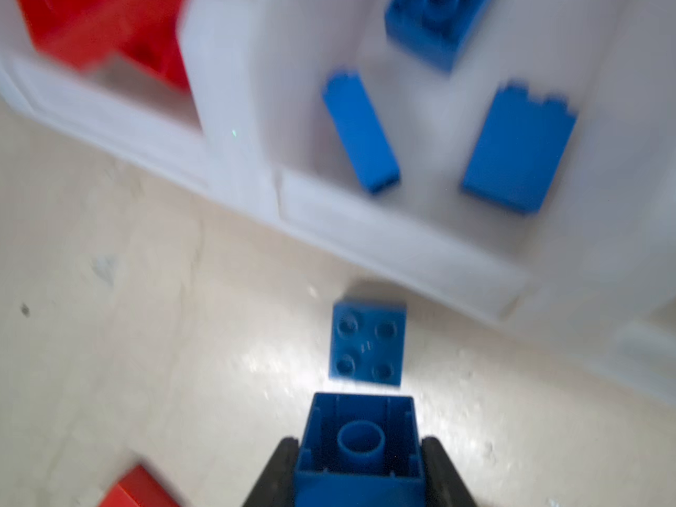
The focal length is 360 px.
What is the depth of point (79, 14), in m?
0.132
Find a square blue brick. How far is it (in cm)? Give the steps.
Pixel: (367, 330)
Endpoints: (363, 381), (371, 302)
Span in pixels = √((371 - 363)² + (381 - 302)²) = 79 px
Physical span ≈ 3.2 cm
Depth = focal length × physical span / span in pixels = 360 × 3.2 / 79 = 14.6 cm
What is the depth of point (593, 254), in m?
0.091
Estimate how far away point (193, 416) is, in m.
0.189
